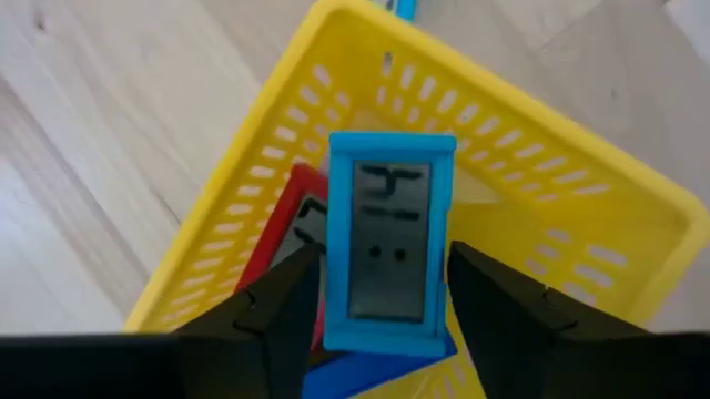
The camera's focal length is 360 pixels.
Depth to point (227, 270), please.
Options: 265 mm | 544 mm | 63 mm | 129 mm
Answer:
129 mm
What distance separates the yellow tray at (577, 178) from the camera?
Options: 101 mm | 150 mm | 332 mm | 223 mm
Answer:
101 mm
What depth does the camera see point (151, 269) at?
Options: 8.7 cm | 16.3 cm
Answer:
16.3 cm
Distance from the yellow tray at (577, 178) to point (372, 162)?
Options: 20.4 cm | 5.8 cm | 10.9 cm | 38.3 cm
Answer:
5.8 cm
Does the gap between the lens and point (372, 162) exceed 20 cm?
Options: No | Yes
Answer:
No
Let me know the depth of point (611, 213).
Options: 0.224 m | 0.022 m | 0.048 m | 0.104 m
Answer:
0.104 m
